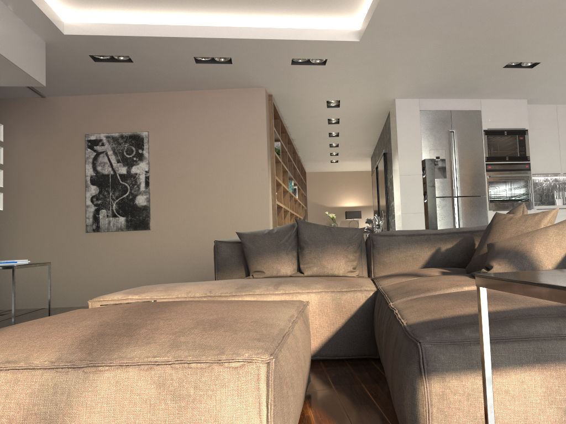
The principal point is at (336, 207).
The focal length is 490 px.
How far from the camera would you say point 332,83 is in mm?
5745

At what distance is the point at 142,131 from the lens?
5.78 metres

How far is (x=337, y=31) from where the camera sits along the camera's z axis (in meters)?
4.54

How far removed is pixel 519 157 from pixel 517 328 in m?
5.95

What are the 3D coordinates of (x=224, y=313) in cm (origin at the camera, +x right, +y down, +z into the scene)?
(-36, 34, 155)

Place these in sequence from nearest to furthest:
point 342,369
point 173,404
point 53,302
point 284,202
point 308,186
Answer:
point 173,404 < point 342,369 < point 53,302 < point 284,202 < point 308,186

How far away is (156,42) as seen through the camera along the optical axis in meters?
4.40

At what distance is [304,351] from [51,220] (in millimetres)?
5177

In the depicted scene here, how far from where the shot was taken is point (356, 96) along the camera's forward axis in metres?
6.32

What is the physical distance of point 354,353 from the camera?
8.36ft

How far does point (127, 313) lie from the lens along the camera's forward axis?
1.52m

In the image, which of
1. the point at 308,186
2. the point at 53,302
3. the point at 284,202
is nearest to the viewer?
the point at 53,302

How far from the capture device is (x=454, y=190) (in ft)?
21.6

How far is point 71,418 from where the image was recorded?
3.62 feet

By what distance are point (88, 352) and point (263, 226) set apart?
450cm

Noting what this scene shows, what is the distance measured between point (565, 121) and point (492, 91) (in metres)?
1.55

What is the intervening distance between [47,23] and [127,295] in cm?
267

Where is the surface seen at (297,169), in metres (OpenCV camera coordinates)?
(-0.80, -0.77, 9.83)

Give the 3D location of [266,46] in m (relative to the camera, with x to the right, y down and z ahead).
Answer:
(-0.66, -1.52, 4.60)

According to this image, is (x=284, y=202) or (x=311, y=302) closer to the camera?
(x=311, y=302)

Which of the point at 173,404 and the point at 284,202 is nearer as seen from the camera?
the point at 173,404

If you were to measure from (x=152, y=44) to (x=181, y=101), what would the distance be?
1375 mm

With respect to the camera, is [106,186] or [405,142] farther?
[405,142]
